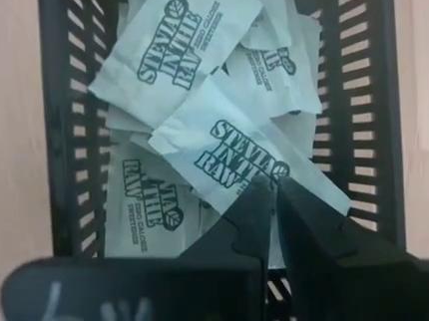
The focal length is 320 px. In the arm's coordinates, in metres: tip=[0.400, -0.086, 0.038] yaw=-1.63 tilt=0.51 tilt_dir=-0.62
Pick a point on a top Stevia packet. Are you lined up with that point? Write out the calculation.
Top Stevia packet: at (245, 157)
Where the gripper would land: (230, 186)
Offset right in the image ≈ -0.008 m, ignoring height (the point only appears right of the landing spot because of the viewpoint)
Offset up in the image ≈ 0.013 m
Image right, in the arm's axes = (cos(yaw), sin(yaw)) = (cos(-1.63), sin(-1.63)) = (-0.059, -0.998)
Image up, in the arm's axes = (-sin(yaw), cos(yaw)) = (0.998, -0.059)
Move = offset right × image right + offset up × image up = -0.008 × (-0.059, -0.998) + 0.013 × (0.998, -0.059) = (0.013, 0.007) m
Target = tip + move = (0.400, -0.086) + (0.013, 0.007) = (0.413, -0.079) m
Distance to move = √(0.013² + 0.007²) = 0.015 m
Lined up (within 0.02 m)? 0.015 < 0.02, so yes
